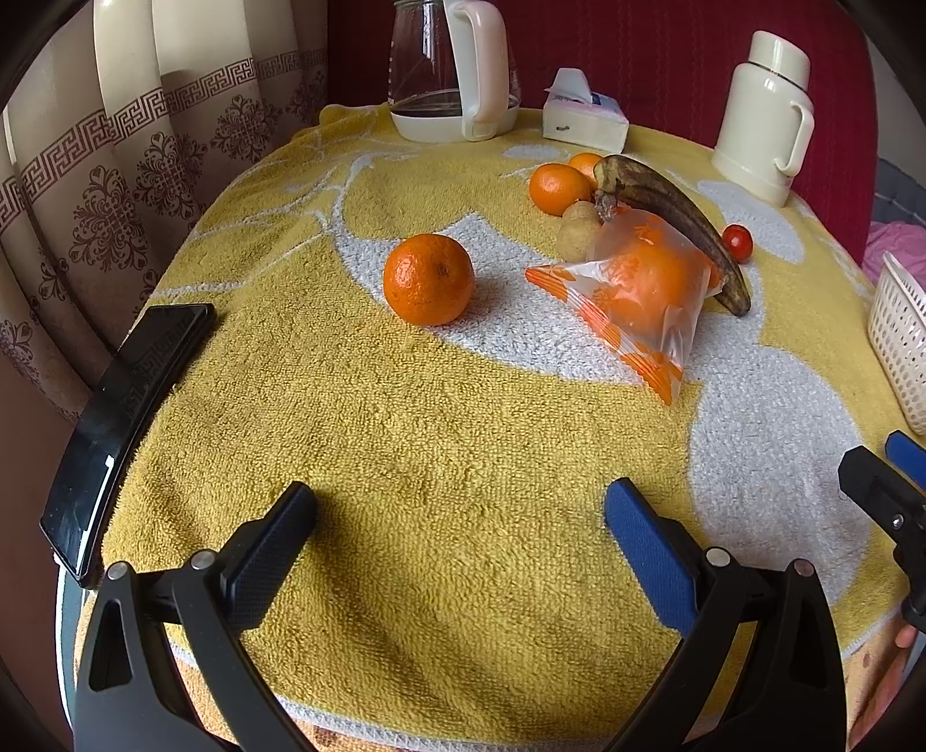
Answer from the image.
Query: will need to grip the orange at (429,280), how wide is it
Measure in mm. Use a full sentence.
Result: The orange at (429,280) has a width of 38 mm.
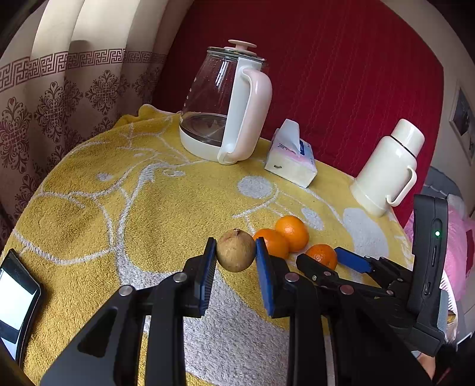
Query: will need to grip the brown round fruit at (236,246), how wide is it
Measure in mm. Use a full sentence.
Result: The brown round fruit at (236,246) has a width of 26 mm.
